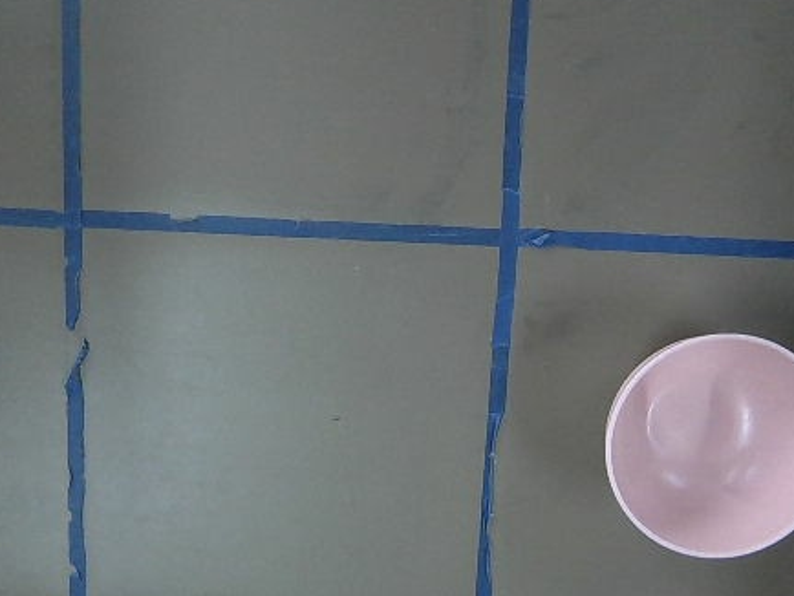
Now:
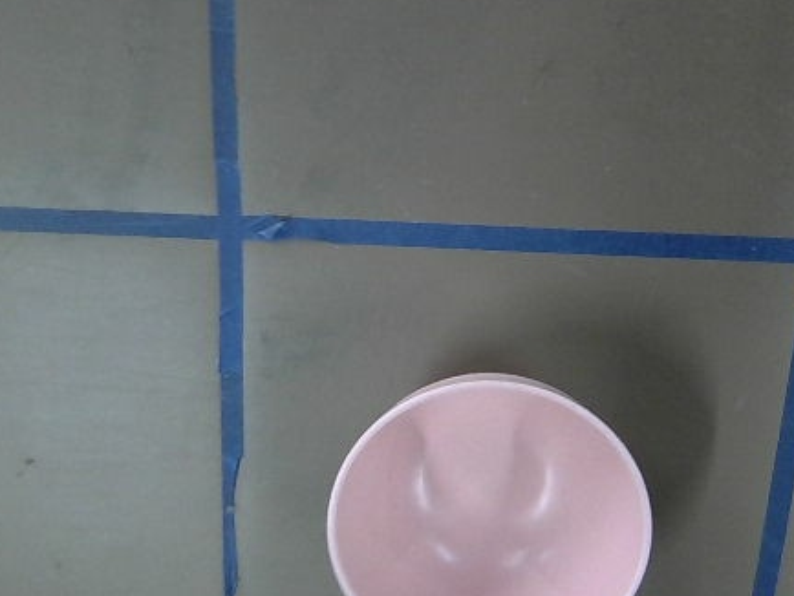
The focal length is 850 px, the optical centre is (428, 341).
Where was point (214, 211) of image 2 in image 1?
[499, 225]
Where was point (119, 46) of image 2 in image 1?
[441, 108]
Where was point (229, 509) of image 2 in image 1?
[490, 455]
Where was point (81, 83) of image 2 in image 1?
[410, 133]
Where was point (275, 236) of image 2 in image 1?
[543, 244]
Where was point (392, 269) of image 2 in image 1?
[626, 268]
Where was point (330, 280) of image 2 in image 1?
[580, 276]
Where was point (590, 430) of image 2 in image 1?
[787, 374]
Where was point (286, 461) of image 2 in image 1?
[537, 415]
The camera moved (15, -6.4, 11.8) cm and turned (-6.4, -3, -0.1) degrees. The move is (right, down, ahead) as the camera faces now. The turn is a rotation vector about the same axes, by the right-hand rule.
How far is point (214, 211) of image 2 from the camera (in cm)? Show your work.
In image 1: (499, 225)
Lens distortion: small
Corrected for the turn = (499, 225) rotated by (6.4, 3, 0.1) degrees = (546, 126)
Shift in x = 546 - 214 = 332 px
Pixels from centre = 546 - 428 = 118 px
Depth = (focal length * move right - pixels from centre * move ahead) / shift = (850 * 15 - 118 * 11.8) / 332 = (12750 - 1392.4) / 332 = 11357.6 / 332 = 34.2 cm
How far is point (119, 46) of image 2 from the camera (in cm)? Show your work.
In image 1: (441, 108)
Lens distortion: small
Corrected for the turn = (441, 108) rotated by (6.4, 3, 0.1) degrees = (488, 2)
Shift in x = 488 - 119 = 369 px
Pixels from centre = 488 - 428 = 60 px
Depth = (focal length * move right - pixels from centre * move ahead) / shift = (850 * 15 - 60 * 11.8) / 369 = (12750 - 708) / 369 = 12042 / 369 = 32.6 cm
